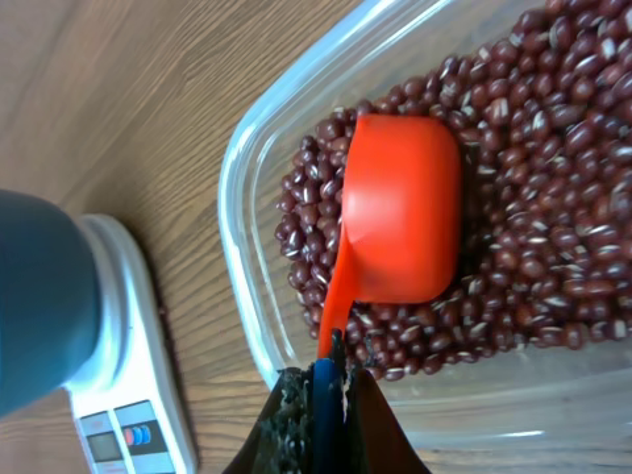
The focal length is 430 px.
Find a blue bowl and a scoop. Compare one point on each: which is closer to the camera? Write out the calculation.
Blue bowl: at (12, 258), depth ≈ 24.9 cm
Scoop: at (402, 191), depth ≈ 11.7 cm
Comparison: 11.7 < 24.9
Answer: scoop
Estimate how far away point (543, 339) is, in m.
0.12
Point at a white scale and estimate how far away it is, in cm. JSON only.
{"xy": [132, 427], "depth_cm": 32.2}
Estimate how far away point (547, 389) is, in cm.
16.1
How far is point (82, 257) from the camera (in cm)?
29.2
